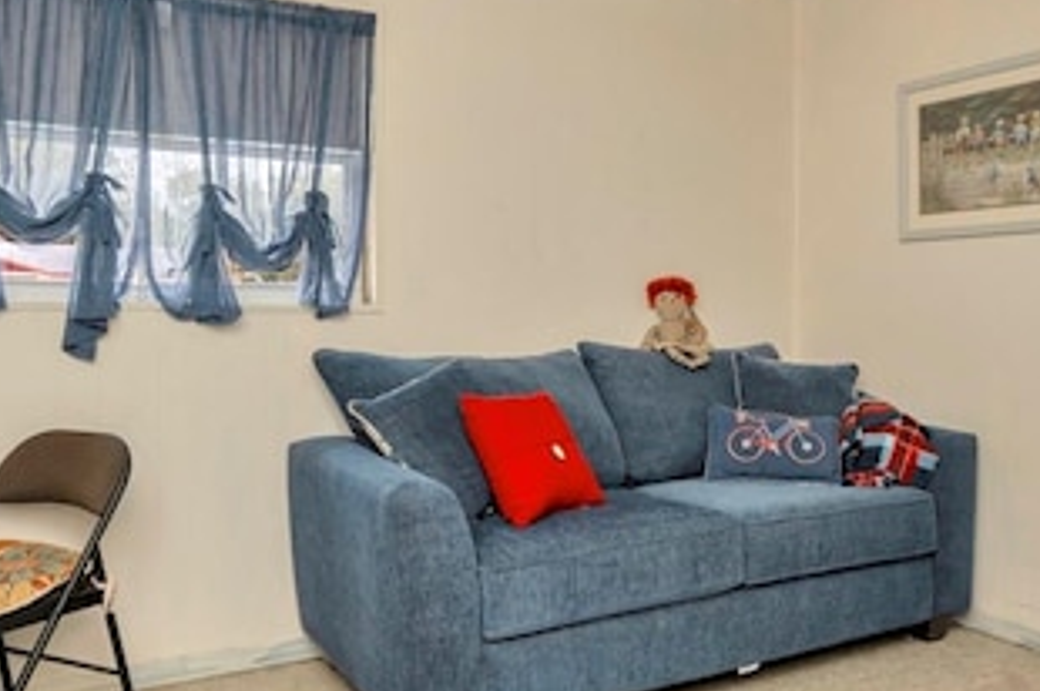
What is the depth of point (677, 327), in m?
3.721
